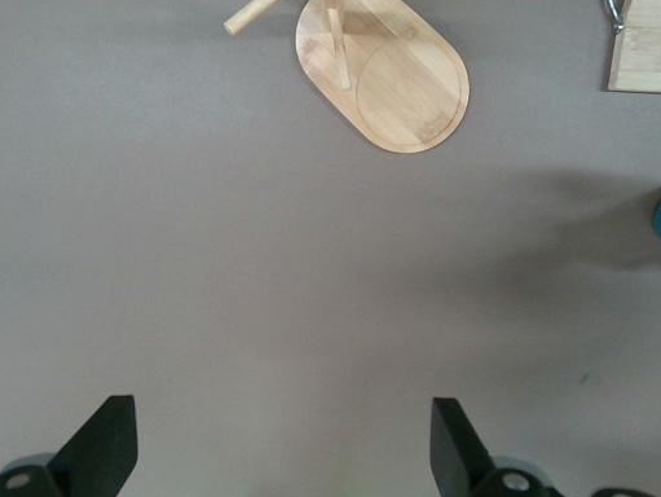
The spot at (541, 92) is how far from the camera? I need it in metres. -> Roughly 0.579 m.
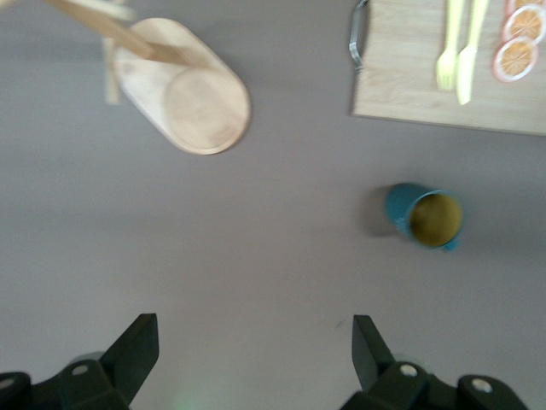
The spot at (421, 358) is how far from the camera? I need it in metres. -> Roughly 0.605 m.
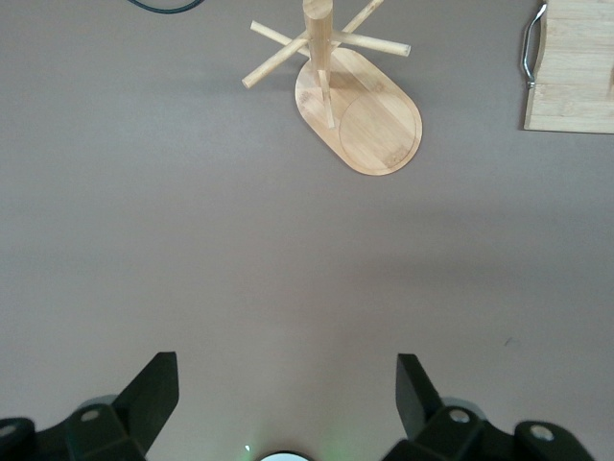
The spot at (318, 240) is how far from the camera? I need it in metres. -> Roughly 0.626 m.
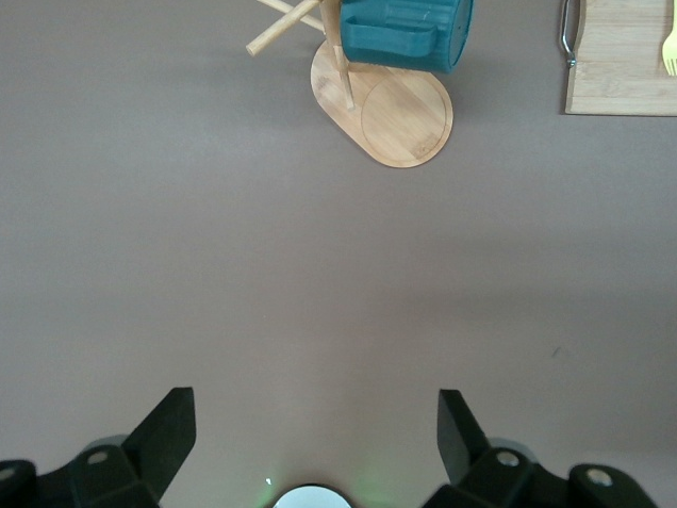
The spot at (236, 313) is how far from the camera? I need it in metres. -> Roughly 0.647 m.
